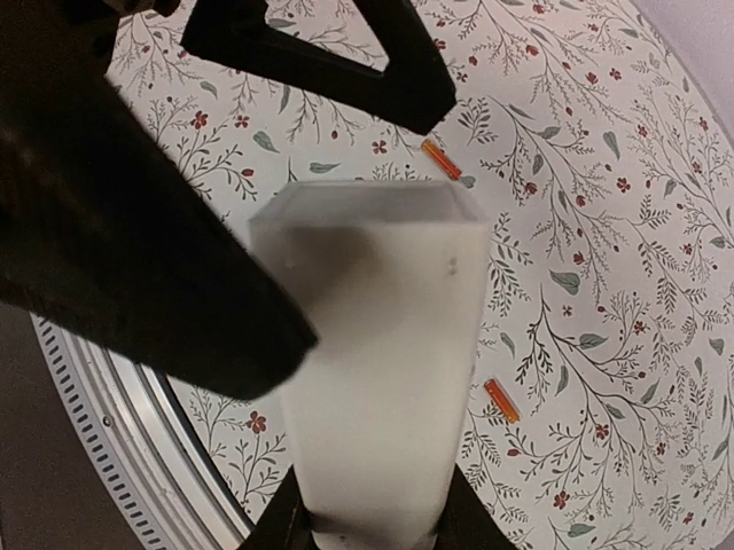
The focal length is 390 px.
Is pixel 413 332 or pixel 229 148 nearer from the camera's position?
pixel 413 332

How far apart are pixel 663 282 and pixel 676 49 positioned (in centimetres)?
33.7

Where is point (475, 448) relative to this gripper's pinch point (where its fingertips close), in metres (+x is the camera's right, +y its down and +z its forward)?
(0.090, 0.098, 0.211)

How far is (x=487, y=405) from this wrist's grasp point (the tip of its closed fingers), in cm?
24.4

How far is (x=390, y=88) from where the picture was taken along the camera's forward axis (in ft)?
0.277

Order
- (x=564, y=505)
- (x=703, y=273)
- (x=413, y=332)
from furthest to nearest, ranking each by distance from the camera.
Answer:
(x=703, y=273)
(x=564, y=505)
(x=413, y=332)

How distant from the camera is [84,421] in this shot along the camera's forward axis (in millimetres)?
302

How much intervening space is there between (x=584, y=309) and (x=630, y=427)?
134mm

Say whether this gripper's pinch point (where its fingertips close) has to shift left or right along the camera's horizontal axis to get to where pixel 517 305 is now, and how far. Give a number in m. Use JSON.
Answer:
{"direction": "right", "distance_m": 0.126}

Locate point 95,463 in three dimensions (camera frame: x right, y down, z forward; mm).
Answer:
(-277, 194, 297)

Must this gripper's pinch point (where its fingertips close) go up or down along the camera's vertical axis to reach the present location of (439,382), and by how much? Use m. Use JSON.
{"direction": "up", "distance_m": 0.038}

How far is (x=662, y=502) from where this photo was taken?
29.3 cm

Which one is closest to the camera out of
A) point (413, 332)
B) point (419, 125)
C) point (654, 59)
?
point (413, 332)

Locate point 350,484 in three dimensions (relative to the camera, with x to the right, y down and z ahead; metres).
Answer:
(-0.003, 0.036, 0.060)

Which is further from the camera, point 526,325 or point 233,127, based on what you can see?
point 233,127

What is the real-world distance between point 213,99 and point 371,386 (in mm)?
378

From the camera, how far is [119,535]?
0.288 metres

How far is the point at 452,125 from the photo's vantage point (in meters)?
0.337

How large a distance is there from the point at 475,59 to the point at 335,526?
403mm

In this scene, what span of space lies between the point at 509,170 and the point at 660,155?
0.197m

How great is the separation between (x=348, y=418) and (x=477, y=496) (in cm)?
3.9

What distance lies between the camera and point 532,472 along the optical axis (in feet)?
0.986

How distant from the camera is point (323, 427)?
2.17 inches

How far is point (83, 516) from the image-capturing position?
28.9cm

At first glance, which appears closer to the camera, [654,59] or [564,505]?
[564,505]

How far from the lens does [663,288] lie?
12.58 inches

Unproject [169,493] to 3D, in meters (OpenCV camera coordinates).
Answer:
(-0.188, 0.208, 0.296)
